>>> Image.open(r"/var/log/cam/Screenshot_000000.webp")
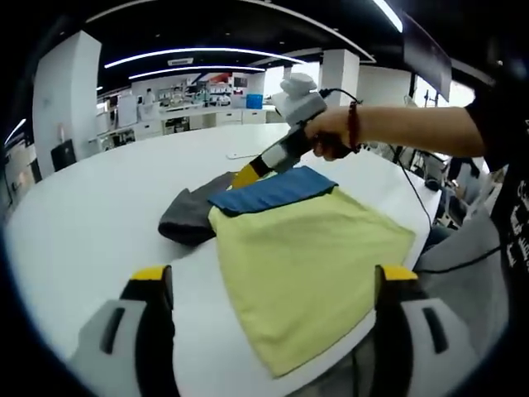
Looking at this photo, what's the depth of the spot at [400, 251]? 0.259 metres.
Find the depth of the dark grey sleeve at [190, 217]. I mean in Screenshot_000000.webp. 0.274 metres.
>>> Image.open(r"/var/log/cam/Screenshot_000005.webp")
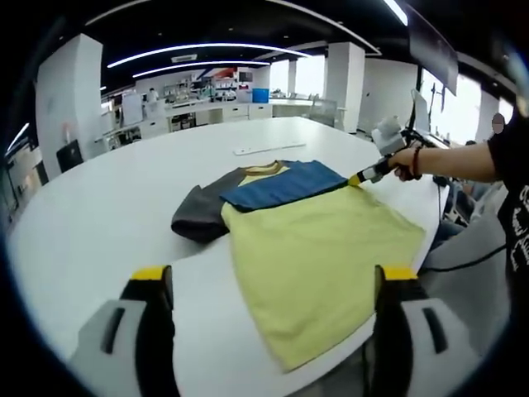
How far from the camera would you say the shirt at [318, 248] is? 0.265 metres.
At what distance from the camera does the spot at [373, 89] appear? 3.919 metres.
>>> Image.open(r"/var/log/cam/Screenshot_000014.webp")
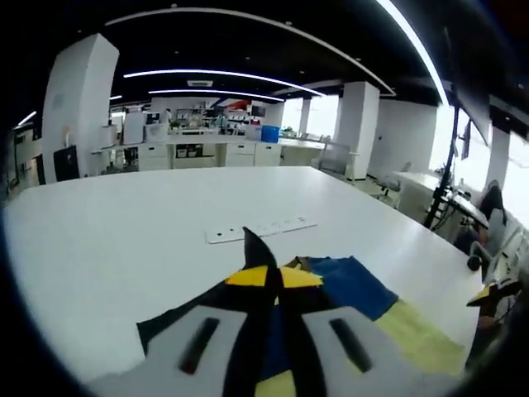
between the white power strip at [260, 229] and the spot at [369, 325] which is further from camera The white power strip at [260, 229].
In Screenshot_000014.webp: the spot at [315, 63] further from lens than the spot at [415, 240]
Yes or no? Yes.
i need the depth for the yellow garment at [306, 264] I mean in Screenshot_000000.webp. 0.242 metres.
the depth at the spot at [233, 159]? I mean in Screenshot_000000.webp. 0.571 metres.
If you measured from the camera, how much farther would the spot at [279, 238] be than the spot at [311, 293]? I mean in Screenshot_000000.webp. 0.084 metres.
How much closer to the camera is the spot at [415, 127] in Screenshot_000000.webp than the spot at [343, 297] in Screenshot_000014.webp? 0.079 metres.
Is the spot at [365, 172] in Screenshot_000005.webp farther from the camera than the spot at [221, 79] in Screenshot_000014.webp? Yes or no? No.
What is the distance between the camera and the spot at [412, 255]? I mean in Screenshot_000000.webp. 0.249 metres.
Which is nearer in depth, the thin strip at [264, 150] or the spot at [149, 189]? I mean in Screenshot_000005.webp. The spot at [149, 189].
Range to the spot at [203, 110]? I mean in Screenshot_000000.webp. 2.372 metres.
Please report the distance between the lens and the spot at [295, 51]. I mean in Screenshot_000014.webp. 2.786 metres.
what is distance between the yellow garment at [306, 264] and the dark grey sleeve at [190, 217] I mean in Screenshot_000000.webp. 0.203 metres.
